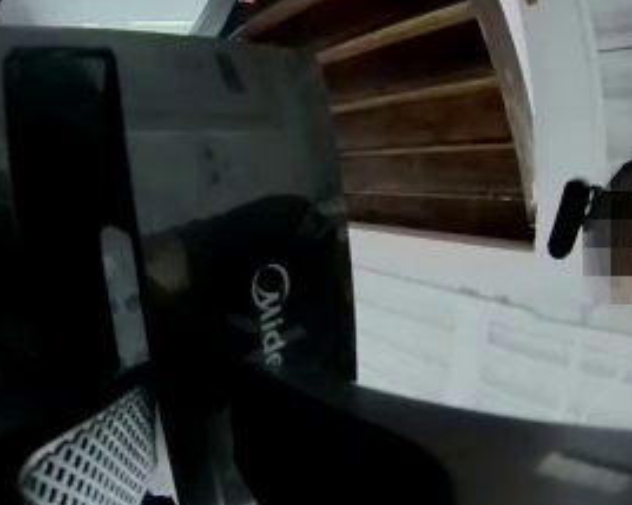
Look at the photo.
the surface at (352, 123) camera depth (feet) ... 6.1
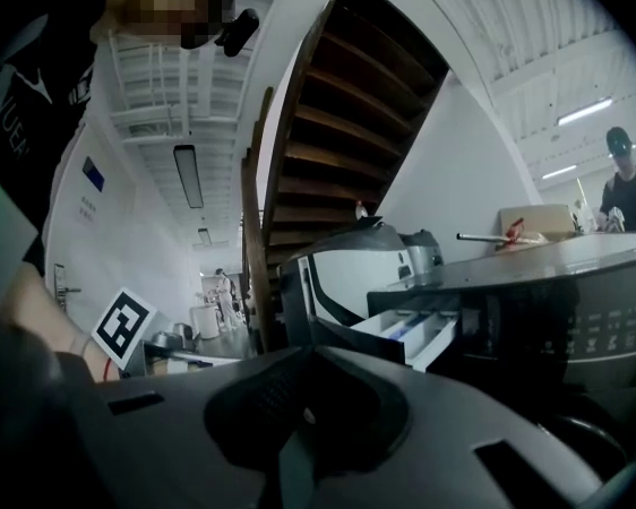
the surface at (302, 265) camera depth (feet) ... 2.6
